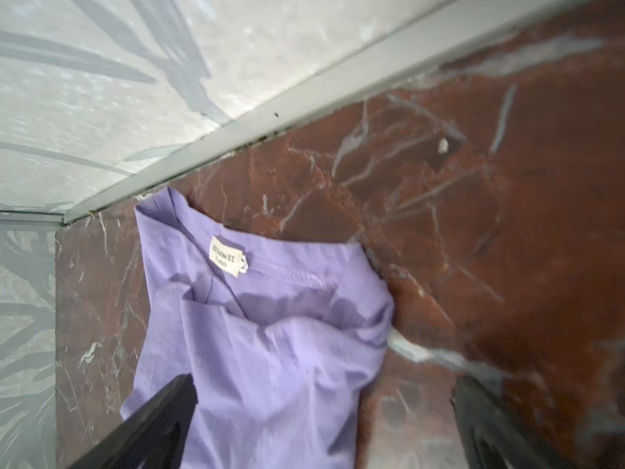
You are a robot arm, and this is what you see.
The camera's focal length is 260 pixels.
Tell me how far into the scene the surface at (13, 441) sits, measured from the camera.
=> 52.6 centimetres
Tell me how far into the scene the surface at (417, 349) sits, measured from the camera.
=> 10.8 centimetres
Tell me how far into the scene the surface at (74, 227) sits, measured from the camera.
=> 44.9 centimetres
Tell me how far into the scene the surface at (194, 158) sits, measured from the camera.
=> 25.5 centimetres
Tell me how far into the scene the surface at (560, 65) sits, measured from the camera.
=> 8.2 centimetres
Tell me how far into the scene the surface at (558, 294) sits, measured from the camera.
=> 8.2 centimetres
